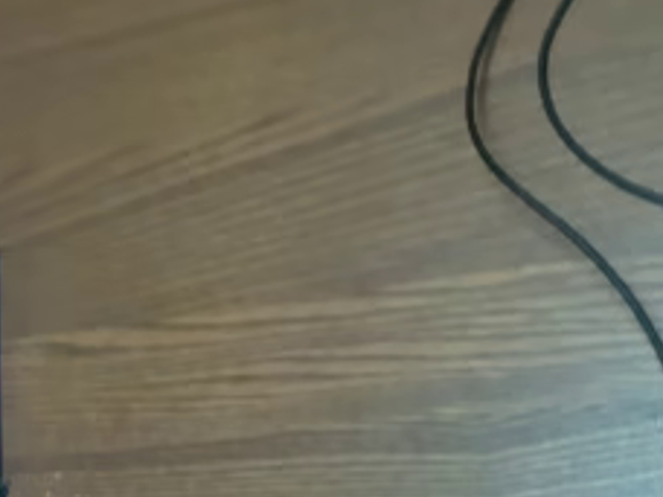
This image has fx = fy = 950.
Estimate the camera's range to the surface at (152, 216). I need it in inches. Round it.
Roughly 24 in from the viewpoint.
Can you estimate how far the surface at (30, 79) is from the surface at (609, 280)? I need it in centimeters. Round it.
The distance is about 44 cm.
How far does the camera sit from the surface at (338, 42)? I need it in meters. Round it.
The depth is 0.58 m.
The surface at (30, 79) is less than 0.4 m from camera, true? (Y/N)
N
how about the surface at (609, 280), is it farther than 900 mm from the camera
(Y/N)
N
